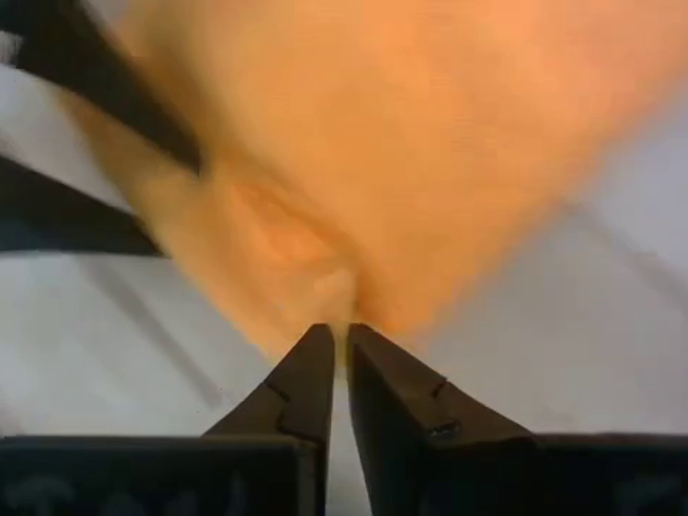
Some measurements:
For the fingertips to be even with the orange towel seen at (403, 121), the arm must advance 50 millimeters.
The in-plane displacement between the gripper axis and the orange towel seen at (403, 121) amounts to 24 millimeters right and 46 millimeters up.
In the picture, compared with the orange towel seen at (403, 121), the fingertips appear lower.
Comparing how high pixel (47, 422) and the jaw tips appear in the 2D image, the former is lower.
